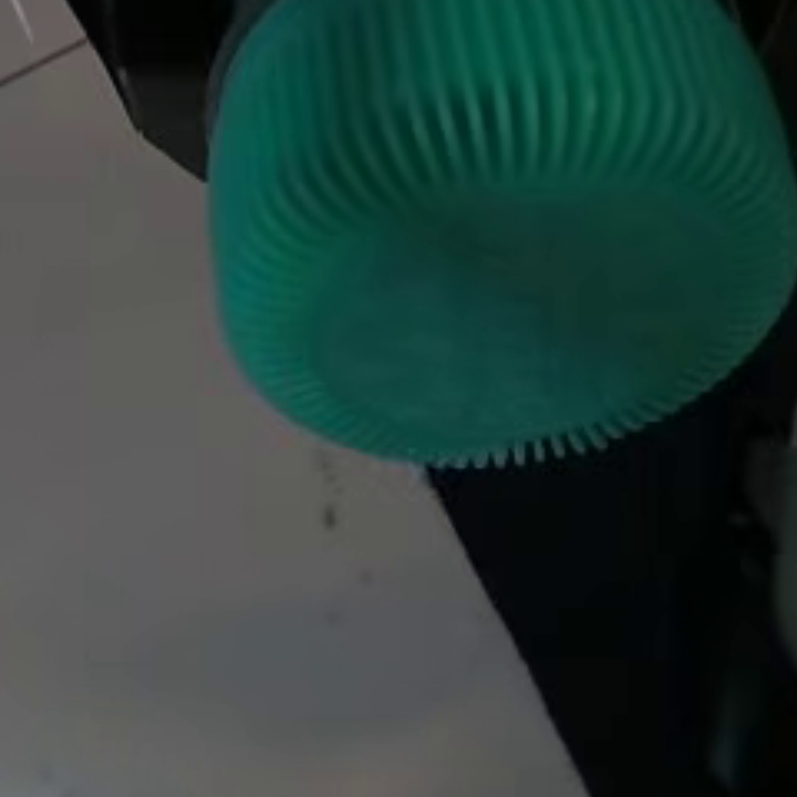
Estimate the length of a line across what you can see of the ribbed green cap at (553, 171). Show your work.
Physical size ≈ 3.0 cm
Edge pixels: (214, 236), (782, 129)
Apparent size = sqrt((782 - 214)^2 + (236 - 129)^2) = 578 px
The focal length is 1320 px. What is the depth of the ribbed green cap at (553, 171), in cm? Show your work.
Depth = focal length * physical size / apparent size = 1320 * 3.0 / 578 = 6.9 cm
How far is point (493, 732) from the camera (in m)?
0.580
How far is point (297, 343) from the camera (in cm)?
7.1
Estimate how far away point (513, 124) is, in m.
0.060
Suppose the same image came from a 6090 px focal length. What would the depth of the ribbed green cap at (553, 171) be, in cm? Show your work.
Depth = focal length * physical size / apparent size = 6090 * 3.0 / 578 = 31.6 cm
